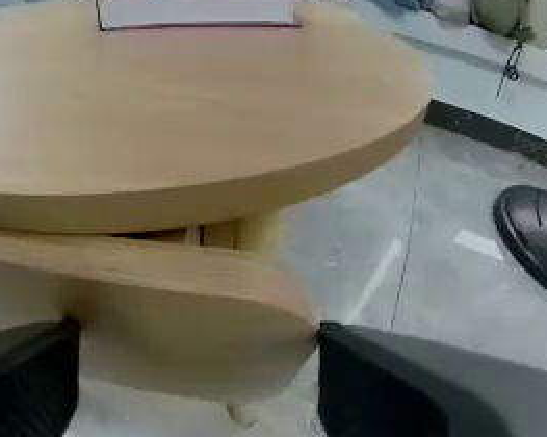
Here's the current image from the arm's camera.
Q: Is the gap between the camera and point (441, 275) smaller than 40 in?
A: Yes.
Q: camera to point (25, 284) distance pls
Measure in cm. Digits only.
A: 6.4
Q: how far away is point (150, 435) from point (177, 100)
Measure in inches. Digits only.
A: 18.2
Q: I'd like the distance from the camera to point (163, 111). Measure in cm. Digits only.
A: 10.5
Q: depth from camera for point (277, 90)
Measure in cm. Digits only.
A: 12.7
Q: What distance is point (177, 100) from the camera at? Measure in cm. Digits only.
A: 11.2
